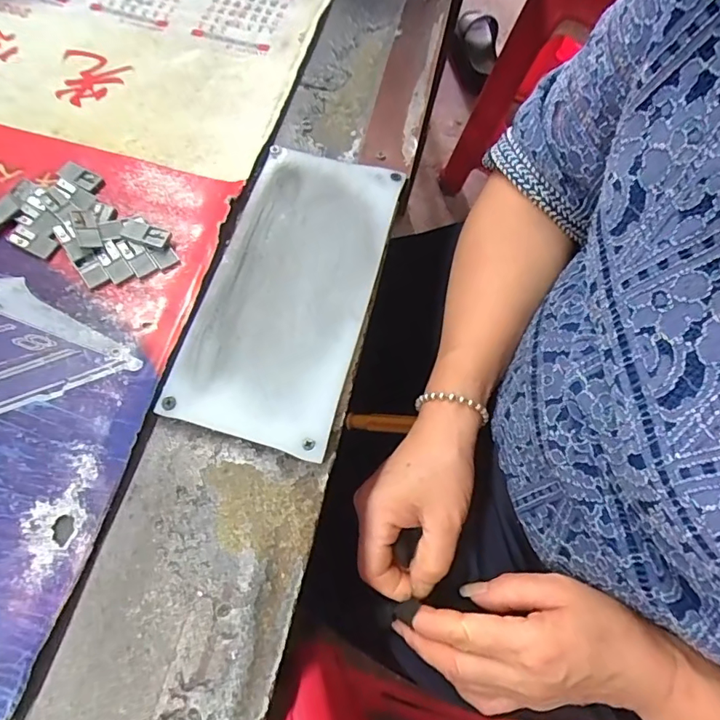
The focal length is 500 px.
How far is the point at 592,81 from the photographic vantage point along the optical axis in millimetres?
295

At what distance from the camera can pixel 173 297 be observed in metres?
0.297

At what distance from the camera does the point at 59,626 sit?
0.761 feet

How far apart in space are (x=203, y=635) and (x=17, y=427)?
5.75 inches

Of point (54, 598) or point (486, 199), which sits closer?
point (54, 598)

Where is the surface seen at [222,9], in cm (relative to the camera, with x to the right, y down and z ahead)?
(-11.1, -28.4, 40.5)

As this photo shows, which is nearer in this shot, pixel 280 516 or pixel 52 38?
pixel 280 516

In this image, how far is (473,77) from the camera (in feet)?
4.122

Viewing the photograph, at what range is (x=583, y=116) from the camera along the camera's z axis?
0.307 metres

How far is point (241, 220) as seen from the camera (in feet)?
1.042

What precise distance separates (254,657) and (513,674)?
14.9 cm

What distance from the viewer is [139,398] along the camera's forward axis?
27.3 centimetres

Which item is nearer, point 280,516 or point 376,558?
point 280,516

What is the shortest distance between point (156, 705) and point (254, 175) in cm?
29.9

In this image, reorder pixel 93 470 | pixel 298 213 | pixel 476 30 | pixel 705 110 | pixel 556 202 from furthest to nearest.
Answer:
pixel 476 30
pixel 556 202
pixel 298 213
pixel 93 470
pixel 705 110

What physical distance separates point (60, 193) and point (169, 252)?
0.269 feet

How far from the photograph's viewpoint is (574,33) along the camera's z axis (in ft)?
2.690

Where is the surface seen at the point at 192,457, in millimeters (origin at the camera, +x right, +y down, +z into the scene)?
(-90, 52, 268)

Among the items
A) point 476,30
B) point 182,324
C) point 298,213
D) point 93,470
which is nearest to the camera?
point 93,470

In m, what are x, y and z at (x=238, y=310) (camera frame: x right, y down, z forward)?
(-0.071, -0.029, 0.291)

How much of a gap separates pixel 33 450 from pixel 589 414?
0.298 m

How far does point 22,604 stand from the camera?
234mm

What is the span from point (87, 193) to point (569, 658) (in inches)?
15.71
